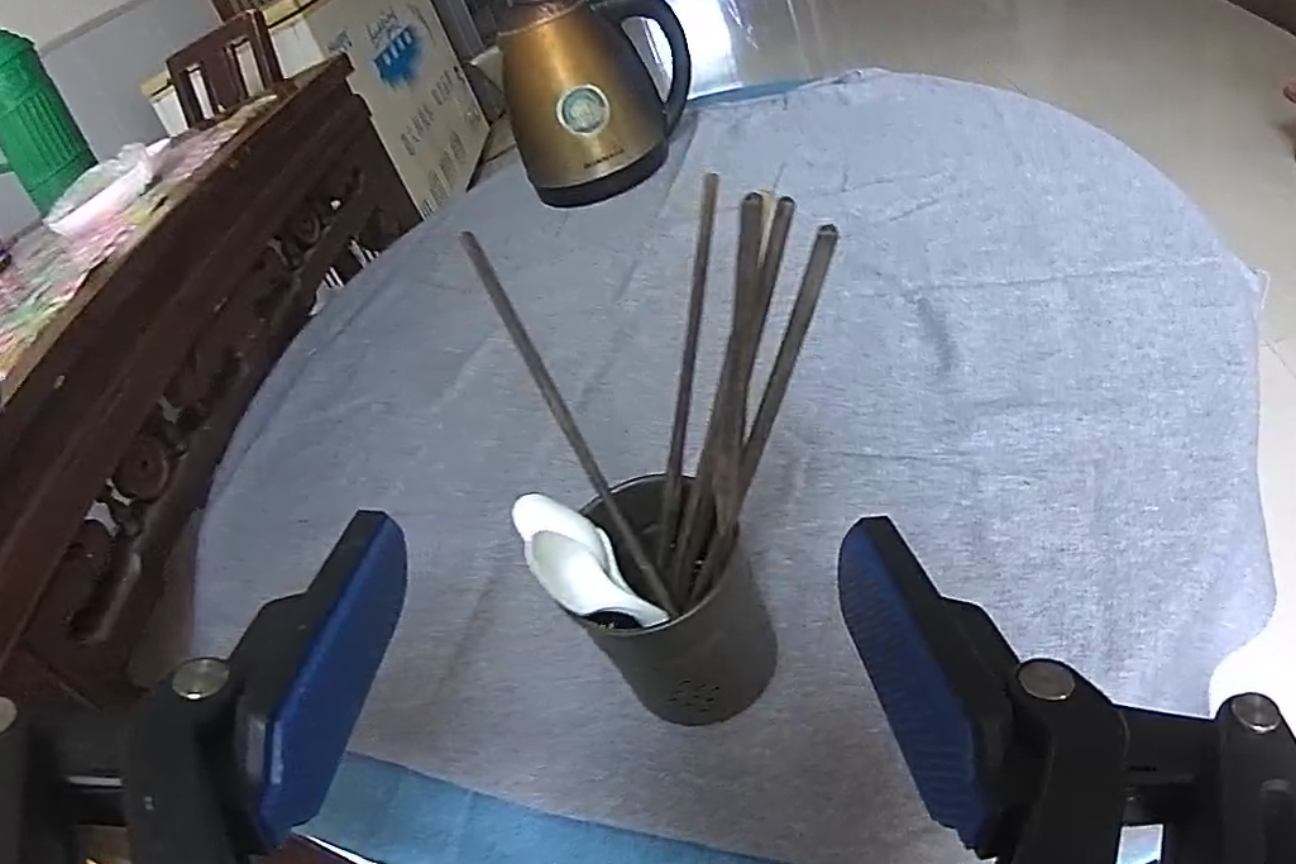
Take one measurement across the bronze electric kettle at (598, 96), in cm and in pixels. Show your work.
Physical span ≈ 20.9 cm
Edges: (589, 0), (609, 195)
Span in pixels = √((609 − 589)² + (195 − 0)²) = 196 px
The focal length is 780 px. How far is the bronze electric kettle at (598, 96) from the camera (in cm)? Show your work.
Distance = focal length × physical span ÷ span in pixels = 780 × 20.9 ÷ 196 = 83.2 cm
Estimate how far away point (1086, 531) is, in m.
0.34
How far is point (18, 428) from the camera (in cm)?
46.5
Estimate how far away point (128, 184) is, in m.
0.80
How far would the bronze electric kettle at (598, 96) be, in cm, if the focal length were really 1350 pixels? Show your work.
Distance = focal length × physical span ÷ span in pixels = 1350 × 20.9 ÷ 196 = 144.0 cm
